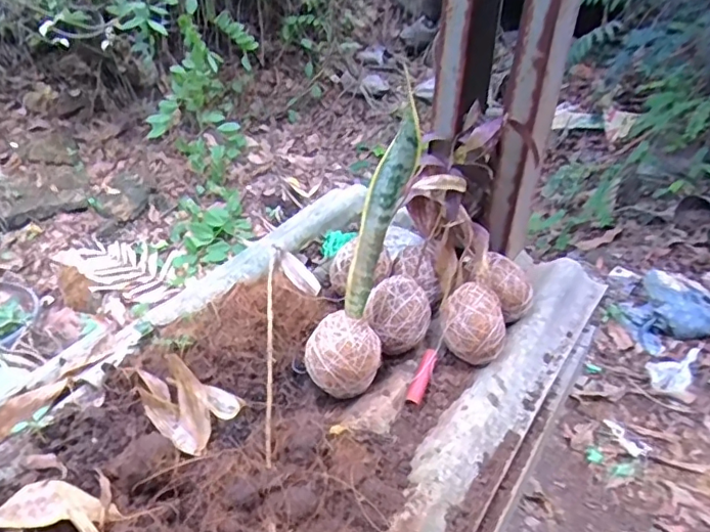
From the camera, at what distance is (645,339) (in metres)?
1.557

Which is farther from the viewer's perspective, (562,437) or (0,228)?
(0,228)

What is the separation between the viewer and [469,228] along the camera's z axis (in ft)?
1.864

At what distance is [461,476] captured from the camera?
1.494ft

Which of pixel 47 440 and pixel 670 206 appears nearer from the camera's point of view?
pixel 47 440

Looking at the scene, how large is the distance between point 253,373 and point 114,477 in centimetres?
13.3

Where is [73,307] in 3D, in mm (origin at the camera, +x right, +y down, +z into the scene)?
(-1018, 150, 2101)

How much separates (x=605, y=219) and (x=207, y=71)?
5.670 feet

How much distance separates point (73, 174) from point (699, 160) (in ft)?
8.131

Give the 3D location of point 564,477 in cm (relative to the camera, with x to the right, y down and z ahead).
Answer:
(45.3, 45.8, 126.0)

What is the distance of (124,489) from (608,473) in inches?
44.59

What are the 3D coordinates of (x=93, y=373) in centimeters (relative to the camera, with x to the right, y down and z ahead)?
(-23.7, 9.8, 52.7)

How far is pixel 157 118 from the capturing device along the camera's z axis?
88.90 inches

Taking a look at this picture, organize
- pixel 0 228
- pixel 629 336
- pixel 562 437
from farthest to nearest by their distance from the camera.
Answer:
1. pixel 0 228
2. pixel 629 336
3. pixel 562 437

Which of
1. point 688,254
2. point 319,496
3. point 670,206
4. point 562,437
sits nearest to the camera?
point 319,496

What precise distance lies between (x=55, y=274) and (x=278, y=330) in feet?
6.481

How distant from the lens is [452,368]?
546 millimetres

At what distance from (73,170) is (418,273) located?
2312 mm

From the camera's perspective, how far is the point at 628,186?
7.684 ft

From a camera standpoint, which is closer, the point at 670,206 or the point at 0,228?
the point at 670,206

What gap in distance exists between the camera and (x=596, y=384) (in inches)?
57.69

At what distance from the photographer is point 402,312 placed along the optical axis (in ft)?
1.730

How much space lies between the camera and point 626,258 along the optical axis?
188.2 cm
